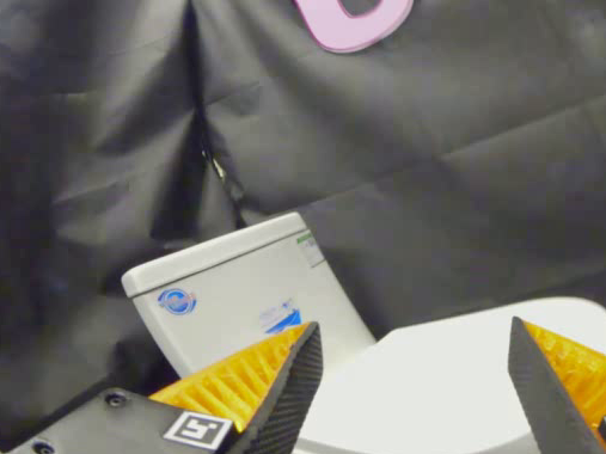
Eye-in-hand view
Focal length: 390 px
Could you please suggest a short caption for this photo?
White toilet by dark sheeting

Between the surface at 418,317 and the white cistern at 233,300, what's closest to the camera?
Should be the white cistern at 233,300.

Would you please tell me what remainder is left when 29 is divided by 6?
A remainder of 5

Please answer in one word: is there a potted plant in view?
No

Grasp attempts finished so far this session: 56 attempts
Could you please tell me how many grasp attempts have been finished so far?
56 attempts

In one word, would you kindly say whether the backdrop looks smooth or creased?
Creased

